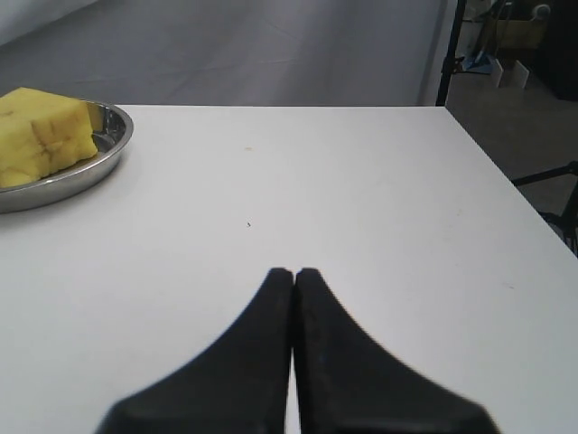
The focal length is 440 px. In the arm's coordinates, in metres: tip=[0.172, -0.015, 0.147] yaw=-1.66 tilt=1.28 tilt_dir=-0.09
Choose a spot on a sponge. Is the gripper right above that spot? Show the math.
Sponge: pixel (41, 135)
Where the gripper would land: below the image
Error right in the image: about -0.245 m
Error up in the image: about 0.322 m
Image right, in the arm's axes = (cos(yaw), sin(yaw)) = (cos(-1.66), sin(-1.66)) = (-0.089, -0.996)
Image up, in the arm's axes = (-sin(yaw), cos(yaw)) = (0.996, -0.089)
Move = error right * image right + error up * image up = -0.245 * (-0.089, -0.996) + 0.322 * (0.996, -0.089) = (0.343, 0.215) m
Goal = tip + move = (0.172, -0.015) + (0.343, 0.215) = (0.515, 0.200) m
Distance to move = sqrt(0.343^2 + 0.215^2) = 0.405 m
Lined up (within 0.02 m)? 0.405 >= 0.02, so no
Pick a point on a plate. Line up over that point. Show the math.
Plate: pixel (100, 162)
Where the gripper would land: below the image
Error right in the image: about -0.184 m
Error up in the image: about 0.305 m
Image right, in the arm's axes = (cos(yaw), sin(yaw)) = (cos(-1.66), sin(-1.66)) = (-0.089, -0.996)
Image up, in the arm's axes = (-sin(yaw), cos(yaw)) = (0.996, -0.089)
Move = error right * image right + error up * image up = -0.184 * (-0.089, -0.996) + 0.305 * (0.996, -0.089) = (0.320, 0.156) m
Goal = tip + move = (0.172, -0.015) + (0.320, 0.156) = (0.492, 0.141) m
Distance to move = sqrt(0.320^2 + 0.156^2) = 0.356 m
Lined up already (within 0.02 m)? 0.356 >= 0.02, so no
